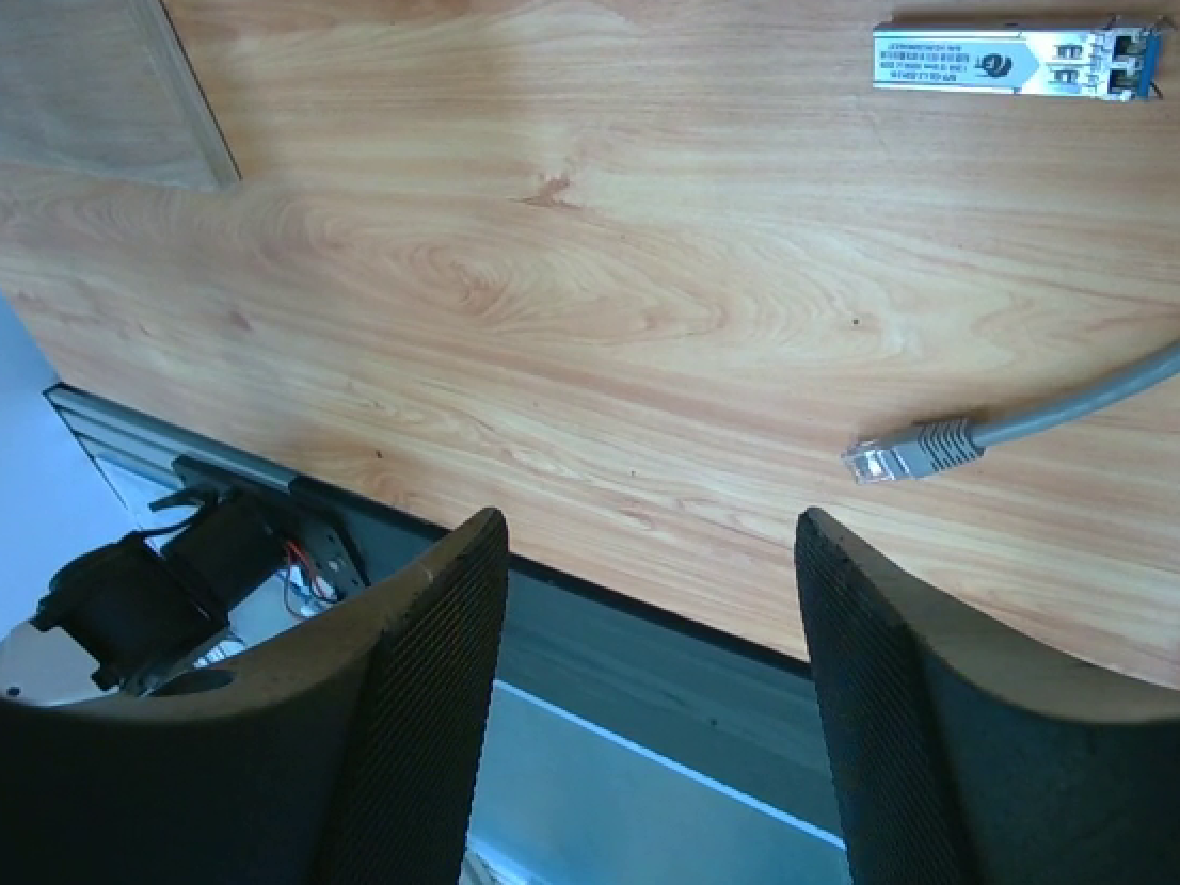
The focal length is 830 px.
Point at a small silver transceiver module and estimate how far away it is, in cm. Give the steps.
Position in the image: (1106, 62)
Opposite edges: (875, 59), (1157, 59)
Span in the image = 1157 − 875 = 282 px
Real span ≈ 5.6 cm
Distance from the camera = focal length × real span ÷ span in the image = 830 × 5.6 ÷ 282 = 16.5 cm
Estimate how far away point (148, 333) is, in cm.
53.3
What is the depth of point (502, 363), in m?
0.343
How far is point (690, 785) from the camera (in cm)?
47.7
